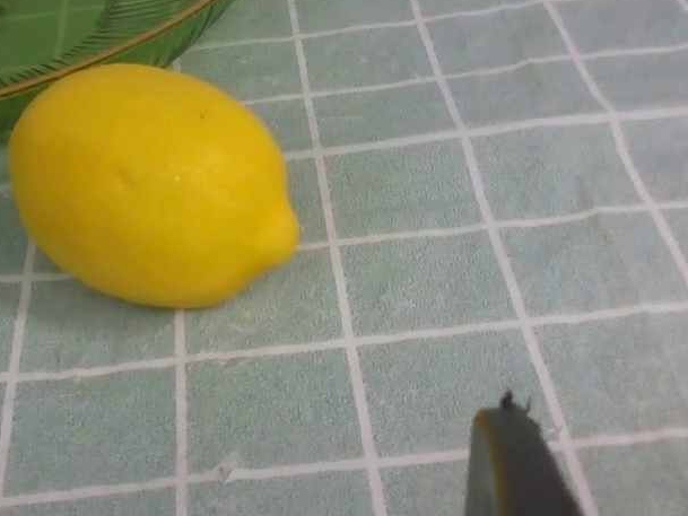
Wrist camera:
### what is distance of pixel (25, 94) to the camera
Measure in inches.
12.8 inches

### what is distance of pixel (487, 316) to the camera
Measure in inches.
11.7 inches

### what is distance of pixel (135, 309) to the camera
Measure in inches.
12.0 inches

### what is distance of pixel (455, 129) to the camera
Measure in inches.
14.0 inches

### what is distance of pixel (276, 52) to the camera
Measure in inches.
15.6 inches

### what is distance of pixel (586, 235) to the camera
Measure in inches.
12.5 inches

